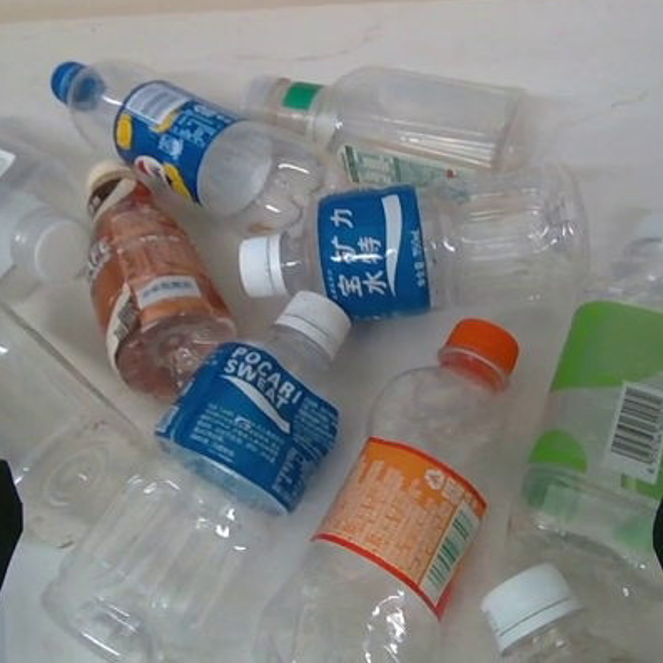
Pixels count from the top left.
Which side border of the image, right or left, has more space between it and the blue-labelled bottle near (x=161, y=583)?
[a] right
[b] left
a
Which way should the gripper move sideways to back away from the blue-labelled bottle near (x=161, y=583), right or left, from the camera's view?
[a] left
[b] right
b
